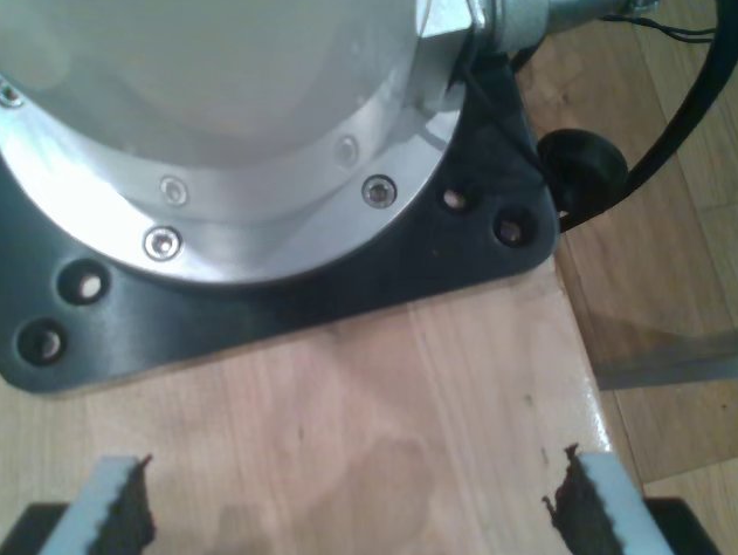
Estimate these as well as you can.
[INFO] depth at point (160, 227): 6.3 inches
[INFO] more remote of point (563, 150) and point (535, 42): point (563, 150)
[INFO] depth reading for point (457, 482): 7.1 inches
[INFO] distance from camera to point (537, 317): 7.4 inches
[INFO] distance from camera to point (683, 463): 36.3 inches
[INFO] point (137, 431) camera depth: 7.0 inches
